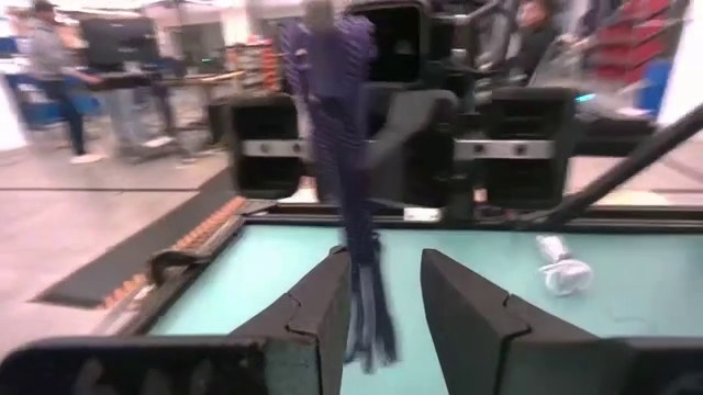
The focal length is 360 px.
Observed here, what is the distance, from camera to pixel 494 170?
0.643 ft

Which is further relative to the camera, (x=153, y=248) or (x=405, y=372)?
(x=153, y=248)

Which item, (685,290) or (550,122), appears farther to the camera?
(685,290)

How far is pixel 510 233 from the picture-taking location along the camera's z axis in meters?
0.633

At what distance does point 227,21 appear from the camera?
176.78 inches

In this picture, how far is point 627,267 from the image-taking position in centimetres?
53.7

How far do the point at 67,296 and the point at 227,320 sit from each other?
6.746 ft

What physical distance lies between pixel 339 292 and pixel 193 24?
5192 mm

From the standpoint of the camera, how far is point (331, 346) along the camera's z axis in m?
0.066

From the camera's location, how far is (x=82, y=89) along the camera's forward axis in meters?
3.900

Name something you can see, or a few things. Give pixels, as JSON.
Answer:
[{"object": "white cable", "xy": [559, 263]}]

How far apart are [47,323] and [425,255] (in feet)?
7.653

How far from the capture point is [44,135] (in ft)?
15.430

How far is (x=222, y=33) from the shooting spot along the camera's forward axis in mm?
4498

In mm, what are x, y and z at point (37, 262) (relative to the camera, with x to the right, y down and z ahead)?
(-2048, 403, 2275)

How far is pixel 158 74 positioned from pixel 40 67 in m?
1.101

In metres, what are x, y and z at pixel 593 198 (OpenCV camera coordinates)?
(0.388, -0.004, 0.571)

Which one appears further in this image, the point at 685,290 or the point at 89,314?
the point at 89,314
